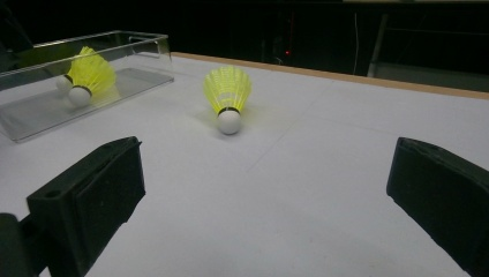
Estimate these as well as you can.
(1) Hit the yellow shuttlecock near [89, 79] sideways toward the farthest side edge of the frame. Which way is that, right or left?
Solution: Right.
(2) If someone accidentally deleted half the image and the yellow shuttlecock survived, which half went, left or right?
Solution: Right.
